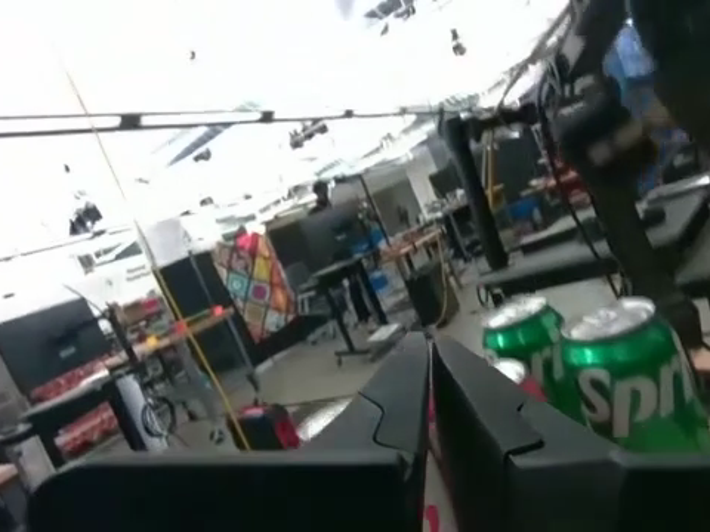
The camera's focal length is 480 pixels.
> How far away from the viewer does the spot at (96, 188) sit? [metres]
4.8 meters
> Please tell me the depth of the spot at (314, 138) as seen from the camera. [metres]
5.1 meters
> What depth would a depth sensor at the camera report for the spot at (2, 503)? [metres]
2.4 meters
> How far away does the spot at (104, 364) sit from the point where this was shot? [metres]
3.2 meters
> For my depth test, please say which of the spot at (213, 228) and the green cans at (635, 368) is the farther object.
the spot at (213, 228)
